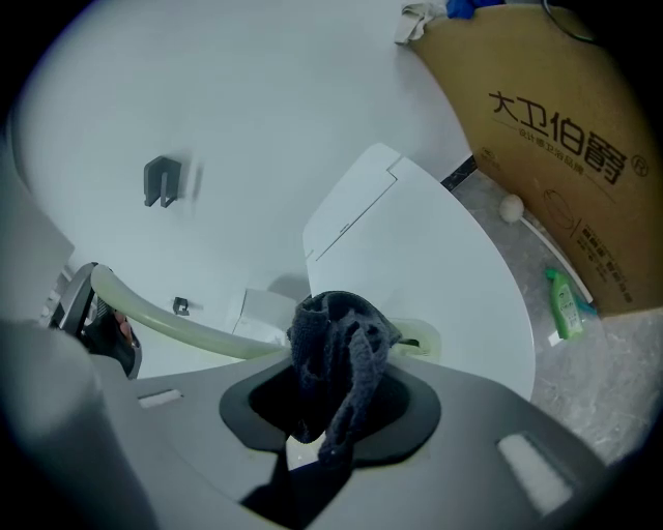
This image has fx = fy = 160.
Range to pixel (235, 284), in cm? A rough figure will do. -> 100 cm
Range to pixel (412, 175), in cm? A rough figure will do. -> 27 cm
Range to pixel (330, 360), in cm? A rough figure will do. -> 7 cm
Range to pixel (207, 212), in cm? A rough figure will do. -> 56 cm
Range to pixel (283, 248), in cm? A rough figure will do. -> 82 cm
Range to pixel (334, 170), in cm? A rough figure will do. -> 53 cm
